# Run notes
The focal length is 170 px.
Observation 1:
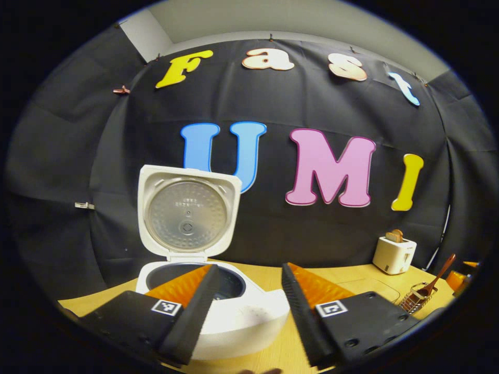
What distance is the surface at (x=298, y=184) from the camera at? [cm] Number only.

55.9

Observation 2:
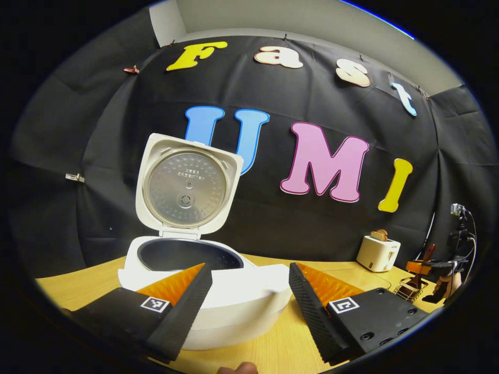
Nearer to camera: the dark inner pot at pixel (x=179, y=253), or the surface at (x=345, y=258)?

dark inner pot at pixel (x=179, y=253)

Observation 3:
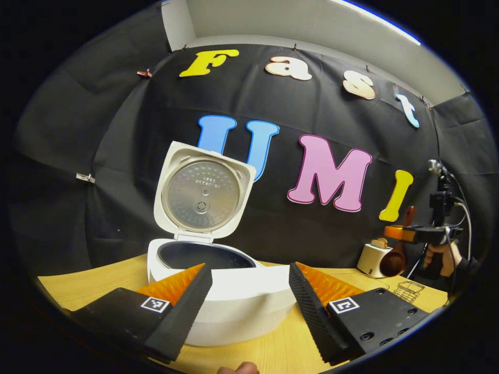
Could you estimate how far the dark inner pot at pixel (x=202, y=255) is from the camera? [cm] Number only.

34.9

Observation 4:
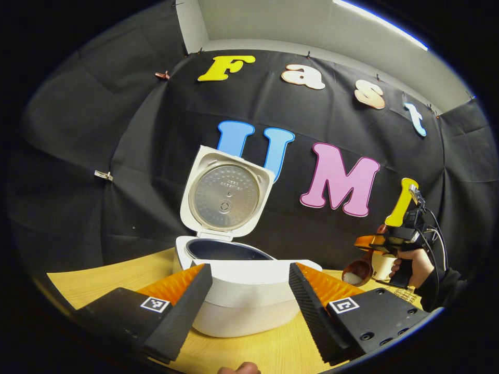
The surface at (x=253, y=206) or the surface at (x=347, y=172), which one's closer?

surface at (x=253, y=206)

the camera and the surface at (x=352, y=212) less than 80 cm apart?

yes

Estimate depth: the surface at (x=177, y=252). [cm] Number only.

25.1

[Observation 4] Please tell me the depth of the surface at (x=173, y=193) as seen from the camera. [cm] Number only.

69.6

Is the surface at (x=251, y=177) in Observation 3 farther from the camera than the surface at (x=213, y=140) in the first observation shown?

no

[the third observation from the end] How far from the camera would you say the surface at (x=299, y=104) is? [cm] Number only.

56.4

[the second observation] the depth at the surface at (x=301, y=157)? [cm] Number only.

57.3

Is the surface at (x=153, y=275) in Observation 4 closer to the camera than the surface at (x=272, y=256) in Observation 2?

yes

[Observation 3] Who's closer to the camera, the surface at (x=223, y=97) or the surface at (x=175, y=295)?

surface at (x=175, y=295)

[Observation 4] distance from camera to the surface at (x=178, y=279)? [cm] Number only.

10.0

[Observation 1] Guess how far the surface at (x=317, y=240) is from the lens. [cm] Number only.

58.9

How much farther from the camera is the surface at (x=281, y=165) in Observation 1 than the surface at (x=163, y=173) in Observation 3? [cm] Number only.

24.0

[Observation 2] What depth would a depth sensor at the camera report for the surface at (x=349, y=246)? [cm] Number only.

62.2

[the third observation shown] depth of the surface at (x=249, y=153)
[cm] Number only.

61.5

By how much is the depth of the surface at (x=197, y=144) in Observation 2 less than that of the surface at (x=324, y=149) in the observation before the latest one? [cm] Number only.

27.0

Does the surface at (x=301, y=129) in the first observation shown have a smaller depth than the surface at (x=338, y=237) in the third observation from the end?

yes

